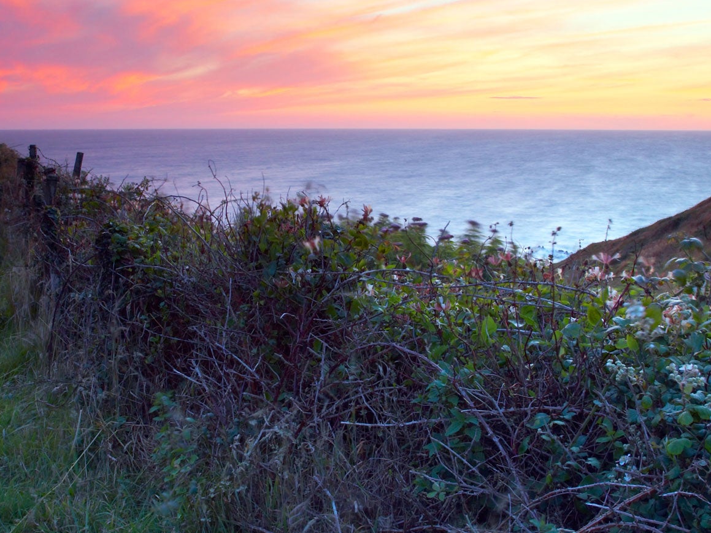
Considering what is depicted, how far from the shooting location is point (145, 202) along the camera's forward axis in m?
6.57

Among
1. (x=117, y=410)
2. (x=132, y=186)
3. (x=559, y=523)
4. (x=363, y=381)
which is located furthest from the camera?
(x=132, y=186)

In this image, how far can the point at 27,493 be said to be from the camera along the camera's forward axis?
4052mm

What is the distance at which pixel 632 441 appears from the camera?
2.83 metres

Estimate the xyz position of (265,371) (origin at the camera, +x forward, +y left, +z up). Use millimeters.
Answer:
(4354, 609, -696)

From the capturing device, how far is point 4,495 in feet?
13.3

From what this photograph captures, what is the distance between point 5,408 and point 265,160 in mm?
73601

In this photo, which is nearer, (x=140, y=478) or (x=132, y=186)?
(x=140, y=478)

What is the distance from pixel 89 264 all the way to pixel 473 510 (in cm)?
393

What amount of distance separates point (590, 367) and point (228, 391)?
2124 millimetres

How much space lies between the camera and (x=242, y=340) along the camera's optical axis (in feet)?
14.4

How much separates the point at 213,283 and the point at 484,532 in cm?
252

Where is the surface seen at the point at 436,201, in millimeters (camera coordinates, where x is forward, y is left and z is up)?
(28653, -3256, 2745)

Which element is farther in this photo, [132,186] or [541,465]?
[132,186]

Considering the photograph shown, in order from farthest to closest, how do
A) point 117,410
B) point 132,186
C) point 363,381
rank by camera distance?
point 132,186 > point 117,410 > point 363,381

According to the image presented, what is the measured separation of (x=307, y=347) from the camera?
422cm

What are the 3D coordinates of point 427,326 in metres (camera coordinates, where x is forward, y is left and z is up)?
(4.01, -0.40, -0.35)

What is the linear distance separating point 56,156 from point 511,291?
3065 inches

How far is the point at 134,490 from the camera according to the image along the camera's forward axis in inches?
162

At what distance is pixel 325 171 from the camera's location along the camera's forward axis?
186 ft

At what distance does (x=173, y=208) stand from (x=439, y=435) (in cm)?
363

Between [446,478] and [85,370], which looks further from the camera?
[85,370]

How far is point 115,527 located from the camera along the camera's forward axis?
3.75m
